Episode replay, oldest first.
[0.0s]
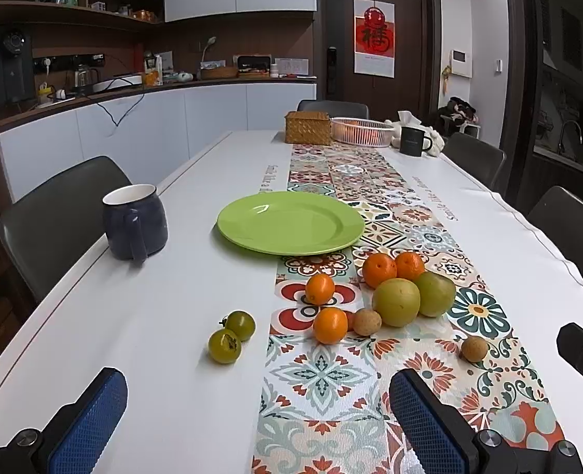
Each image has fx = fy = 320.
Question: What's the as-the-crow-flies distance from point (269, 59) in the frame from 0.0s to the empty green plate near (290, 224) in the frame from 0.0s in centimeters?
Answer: About 205.1 cm.

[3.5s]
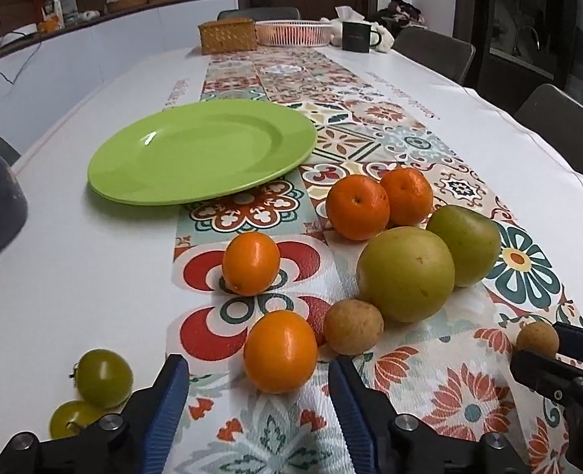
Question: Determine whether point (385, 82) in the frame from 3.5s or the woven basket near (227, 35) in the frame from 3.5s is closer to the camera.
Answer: Point (385, 82) in the frame from 3.5s.

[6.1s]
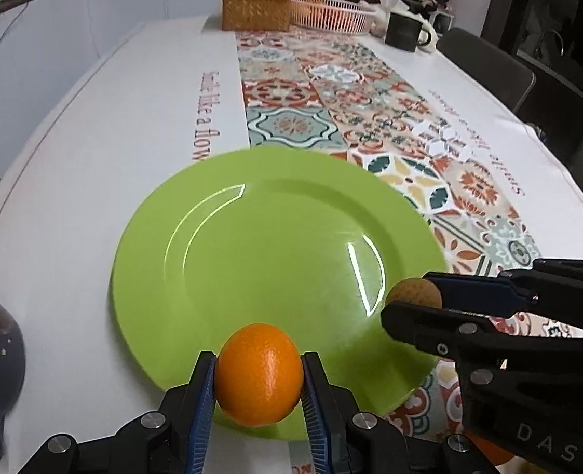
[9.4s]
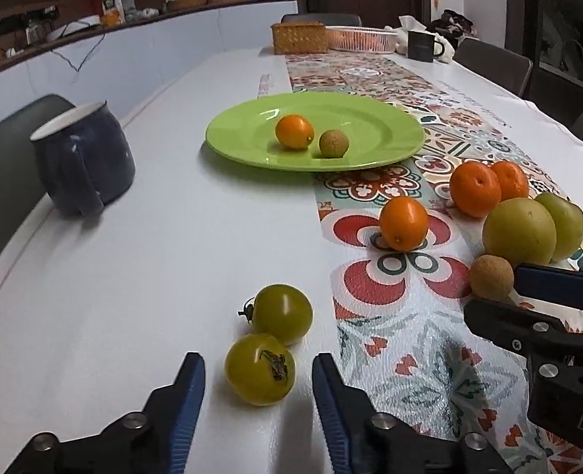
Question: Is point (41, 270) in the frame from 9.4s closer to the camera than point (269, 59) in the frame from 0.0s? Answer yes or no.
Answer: Yes.

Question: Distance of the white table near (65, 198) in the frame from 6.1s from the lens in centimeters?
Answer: About 24.1 cm.

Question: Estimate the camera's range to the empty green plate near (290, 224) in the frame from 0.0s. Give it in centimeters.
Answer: About 50.2 cm.

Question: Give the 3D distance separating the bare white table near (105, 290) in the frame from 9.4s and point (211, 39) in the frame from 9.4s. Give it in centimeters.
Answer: About 198.2 cm.

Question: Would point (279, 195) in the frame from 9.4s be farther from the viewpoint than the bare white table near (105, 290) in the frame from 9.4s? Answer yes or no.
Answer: Yes.

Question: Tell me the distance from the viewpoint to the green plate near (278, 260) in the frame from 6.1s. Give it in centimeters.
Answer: About 21.1 cm.

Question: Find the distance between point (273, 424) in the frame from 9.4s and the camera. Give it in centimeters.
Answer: About 11.6 cm.

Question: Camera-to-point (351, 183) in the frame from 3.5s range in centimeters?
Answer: About 19.5 cm.

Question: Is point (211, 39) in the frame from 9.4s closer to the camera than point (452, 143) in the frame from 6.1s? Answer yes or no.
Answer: No.

